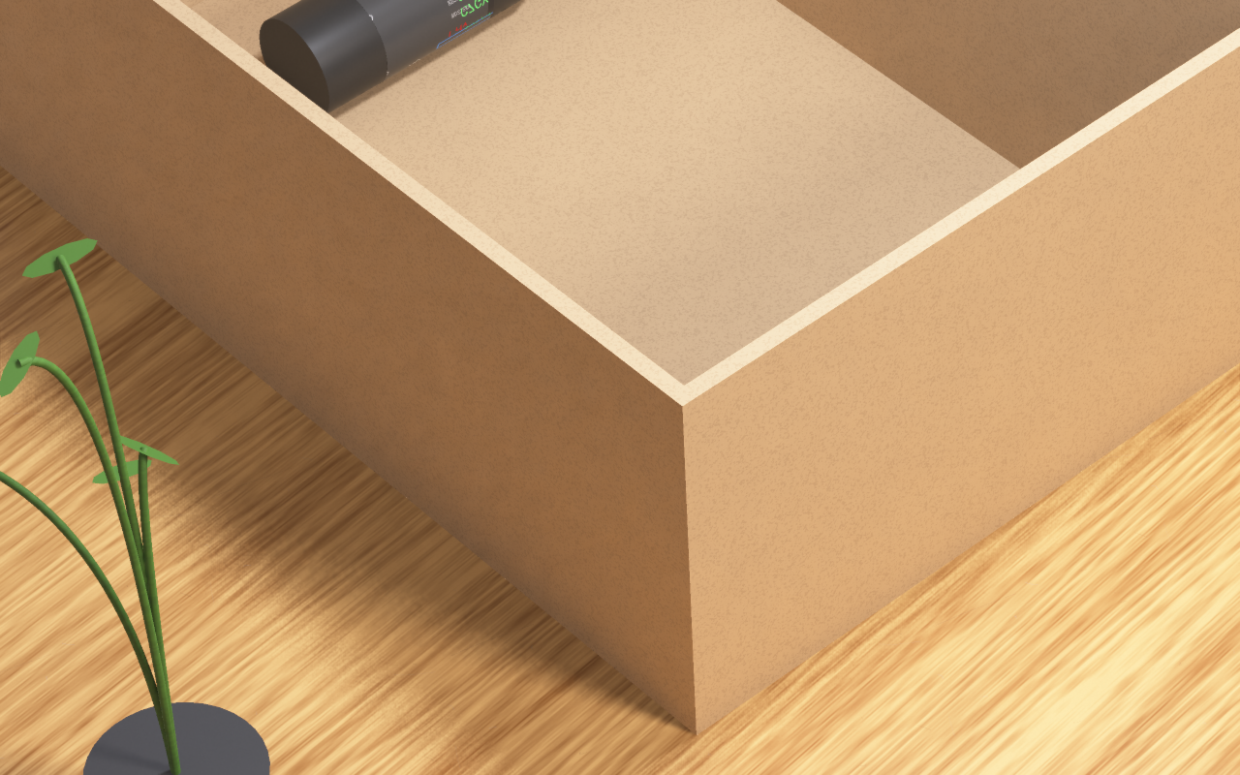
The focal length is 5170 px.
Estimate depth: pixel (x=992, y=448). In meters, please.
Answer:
Roughly 2.51 metres.
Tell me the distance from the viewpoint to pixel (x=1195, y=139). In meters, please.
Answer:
Roughly 2.49 metres.
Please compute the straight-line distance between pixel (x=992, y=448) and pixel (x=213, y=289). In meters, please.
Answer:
Roughly 0.42 metres.
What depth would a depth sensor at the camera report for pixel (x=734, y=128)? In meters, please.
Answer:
Roughly 2.77 metres.
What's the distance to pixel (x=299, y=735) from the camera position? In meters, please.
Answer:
Roughly 2.47 metres.
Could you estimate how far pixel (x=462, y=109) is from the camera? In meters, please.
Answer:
Roughly 2.79 metres.
